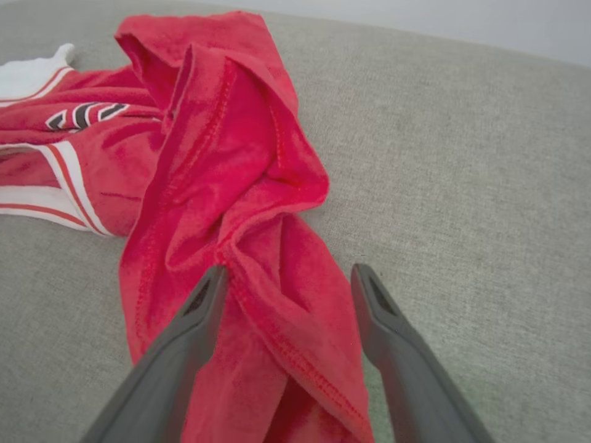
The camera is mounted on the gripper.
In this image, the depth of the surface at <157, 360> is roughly 6.7 centimetres.
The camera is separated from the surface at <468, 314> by 15.4 centimetres.
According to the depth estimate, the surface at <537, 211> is 18.5 centimetres from the camera.
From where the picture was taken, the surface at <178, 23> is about 16.1 centimetres away.
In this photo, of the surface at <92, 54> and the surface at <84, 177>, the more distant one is the surface at <92, 54>.
